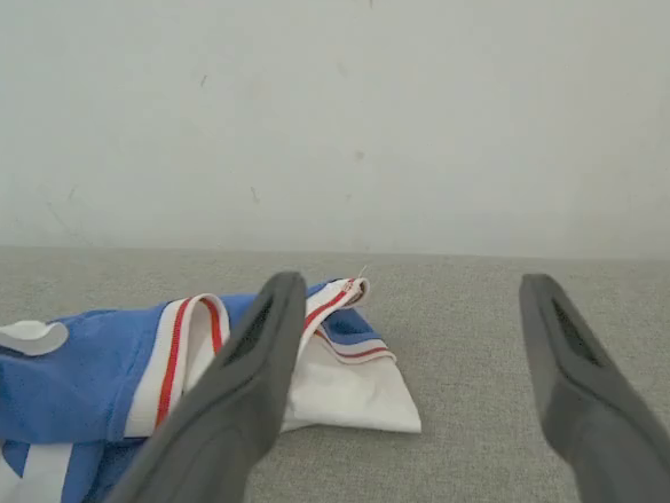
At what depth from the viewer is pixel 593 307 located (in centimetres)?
37.5

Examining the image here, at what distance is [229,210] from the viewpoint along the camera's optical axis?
2.178ft

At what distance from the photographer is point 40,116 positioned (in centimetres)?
66.3

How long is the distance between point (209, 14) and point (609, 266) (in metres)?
0.431

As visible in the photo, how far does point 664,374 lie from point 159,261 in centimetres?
40.0

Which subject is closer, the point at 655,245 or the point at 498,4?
the point at 498,4

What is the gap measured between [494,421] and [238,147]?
1.391ft

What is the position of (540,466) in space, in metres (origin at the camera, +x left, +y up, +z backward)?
(-0.097, -0.102, -0.264)

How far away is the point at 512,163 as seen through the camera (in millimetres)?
544

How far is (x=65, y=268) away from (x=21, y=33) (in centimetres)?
27.6

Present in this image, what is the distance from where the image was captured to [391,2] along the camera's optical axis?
1.628 ft

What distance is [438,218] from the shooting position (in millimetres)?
598

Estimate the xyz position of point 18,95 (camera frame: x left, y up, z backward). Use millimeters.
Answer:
(343, 171, -656)

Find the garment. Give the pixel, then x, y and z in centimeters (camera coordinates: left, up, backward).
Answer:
[28,403], at (12.3, -6.1, -25.0)

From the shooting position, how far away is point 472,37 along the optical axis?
0.492 m

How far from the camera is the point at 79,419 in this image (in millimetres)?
256

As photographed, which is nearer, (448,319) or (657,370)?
(657,370)

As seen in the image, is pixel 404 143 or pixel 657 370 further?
pixel 404 143
